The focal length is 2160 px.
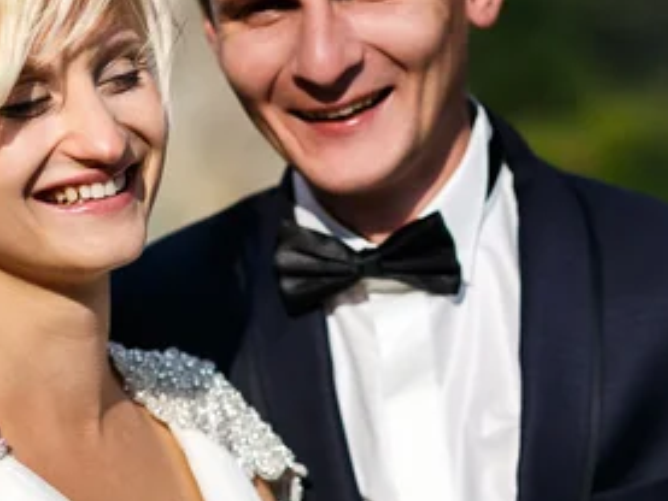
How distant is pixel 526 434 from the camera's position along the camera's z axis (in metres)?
2.74

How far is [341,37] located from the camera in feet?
9.31

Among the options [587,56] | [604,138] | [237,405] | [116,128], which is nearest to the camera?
[116,128]

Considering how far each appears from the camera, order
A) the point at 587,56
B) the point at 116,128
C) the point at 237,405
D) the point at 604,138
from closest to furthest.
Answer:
1. the point at 116,128
2. the point at 237,405
3. the point at 604,138
4. the point at 587,56

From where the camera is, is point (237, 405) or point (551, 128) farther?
point (551, 128)

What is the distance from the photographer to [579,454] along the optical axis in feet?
8.97

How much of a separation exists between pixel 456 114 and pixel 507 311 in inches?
11.2

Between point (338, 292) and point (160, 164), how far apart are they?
620mm

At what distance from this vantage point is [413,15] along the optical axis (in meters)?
2.88

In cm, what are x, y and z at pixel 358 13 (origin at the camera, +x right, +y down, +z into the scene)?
(3, -31, 287)

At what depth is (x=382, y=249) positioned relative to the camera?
9.62 feet

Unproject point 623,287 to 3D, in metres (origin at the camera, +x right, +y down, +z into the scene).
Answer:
(0.38, 0.05, 2.84)

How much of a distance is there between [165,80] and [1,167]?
25 centimetres

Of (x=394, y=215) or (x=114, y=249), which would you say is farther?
(x=394, y=215)

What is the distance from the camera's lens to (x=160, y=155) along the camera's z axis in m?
2.39

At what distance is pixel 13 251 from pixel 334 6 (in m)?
0.75

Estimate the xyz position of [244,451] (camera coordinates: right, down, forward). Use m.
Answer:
(-0.11, 0.25, 2.66)

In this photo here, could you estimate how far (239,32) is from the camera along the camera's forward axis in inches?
114

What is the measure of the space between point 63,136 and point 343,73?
0.66 meters

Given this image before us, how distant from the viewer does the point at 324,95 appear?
9.31ft

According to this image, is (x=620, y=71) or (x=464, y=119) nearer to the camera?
(x=464, y=119)

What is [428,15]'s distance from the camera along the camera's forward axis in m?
2.89

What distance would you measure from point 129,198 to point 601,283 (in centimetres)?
78
